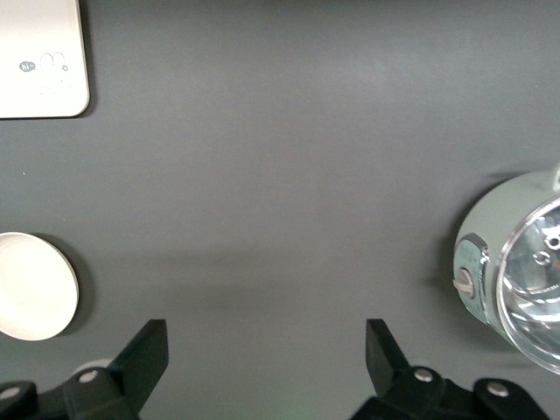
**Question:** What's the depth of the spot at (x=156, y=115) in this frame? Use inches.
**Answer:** 21.1 inches, roughly.

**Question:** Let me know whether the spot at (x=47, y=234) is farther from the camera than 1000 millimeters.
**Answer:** no

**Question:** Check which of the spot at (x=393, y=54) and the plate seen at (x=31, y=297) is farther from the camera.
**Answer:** It would be the plate seen at (x=31, y=297).

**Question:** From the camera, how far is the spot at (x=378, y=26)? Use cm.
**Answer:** That's 48.4 centimeters.

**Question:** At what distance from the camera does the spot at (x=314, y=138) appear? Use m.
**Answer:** It's 0.521 meters away.

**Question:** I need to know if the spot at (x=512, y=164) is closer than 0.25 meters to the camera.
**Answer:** no

